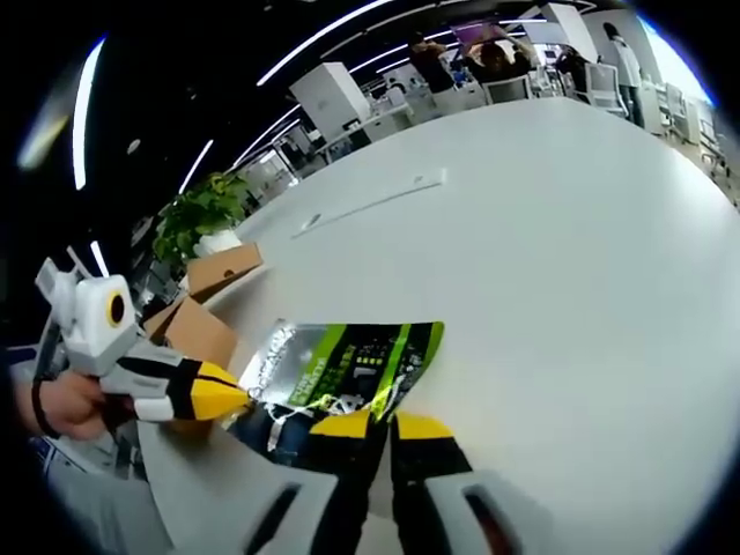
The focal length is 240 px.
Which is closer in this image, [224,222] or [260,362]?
[260,362]

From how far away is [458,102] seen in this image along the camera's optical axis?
5.730 ft

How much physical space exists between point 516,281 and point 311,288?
20.7 centimetres

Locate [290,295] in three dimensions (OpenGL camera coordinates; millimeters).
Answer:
(-108, 3, -280)

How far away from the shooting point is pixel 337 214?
38.8 centimetres

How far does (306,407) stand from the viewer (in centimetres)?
14.1

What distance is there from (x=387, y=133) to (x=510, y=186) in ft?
9.767

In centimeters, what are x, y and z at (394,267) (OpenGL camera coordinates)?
(1.2, 2.6, -21.3)

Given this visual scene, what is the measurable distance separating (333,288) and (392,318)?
0.295 feet

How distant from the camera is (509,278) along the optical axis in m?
0.145

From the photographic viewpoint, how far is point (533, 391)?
9.5 centimetres

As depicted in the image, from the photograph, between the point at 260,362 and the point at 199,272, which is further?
the point at 199,272

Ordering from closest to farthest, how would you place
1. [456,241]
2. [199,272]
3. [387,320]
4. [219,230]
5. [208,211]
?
[387,320]
[456,241]
[199,272]
[208,211]
[219,230]

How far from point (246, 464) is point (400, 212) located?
0.307 meters

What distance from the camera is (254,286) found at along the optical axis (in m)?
0.376

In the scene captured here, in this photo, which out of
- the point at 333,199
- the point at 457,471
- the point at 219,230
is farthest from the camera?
the point at 219,230

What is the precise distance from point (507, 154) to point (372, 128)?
2.954 m

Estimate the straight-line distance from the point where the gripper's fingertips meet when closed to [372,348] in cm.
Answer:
3.8

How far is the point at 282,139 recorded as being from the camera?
15.529 ft

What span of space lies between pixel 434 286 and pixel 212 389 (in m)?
0.184

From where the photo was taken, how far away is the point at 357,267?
0.245 m

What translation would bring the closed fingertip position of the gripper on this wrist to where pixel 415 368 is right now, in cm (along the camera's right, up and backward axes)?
(0.8, 1.6, -0.4)

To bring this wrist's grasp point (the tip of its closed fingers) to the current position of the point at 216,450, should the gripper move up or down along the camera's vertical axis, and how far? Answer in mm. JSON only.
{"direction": "down", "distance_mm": 98}

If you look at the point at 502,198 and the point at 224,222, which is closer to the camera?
the point at 502,198

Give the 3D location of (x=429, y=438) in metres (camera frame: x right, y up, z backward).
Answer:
(0.020, -0.057, -0.086)

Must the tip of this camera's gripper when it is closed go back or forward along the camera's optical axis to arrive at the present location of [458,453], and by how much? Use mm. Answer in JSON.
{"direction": "back", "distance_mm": 54}

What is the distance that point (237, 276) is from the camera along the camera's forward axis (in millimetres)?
350
